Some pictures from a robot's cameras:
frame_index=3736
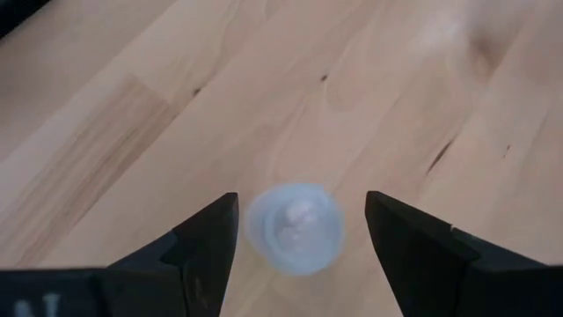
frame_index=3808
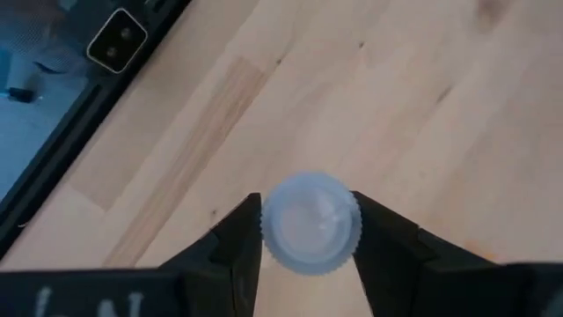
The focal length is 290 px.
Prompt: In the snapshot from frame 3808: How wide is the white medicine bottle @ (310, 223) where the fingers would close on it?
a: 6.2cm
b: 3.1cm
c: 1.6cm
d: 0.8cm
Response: b

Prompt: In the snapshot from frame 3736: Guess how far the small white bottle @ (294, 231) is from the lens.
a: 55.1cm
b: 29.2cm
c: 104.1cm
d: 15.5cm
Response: d

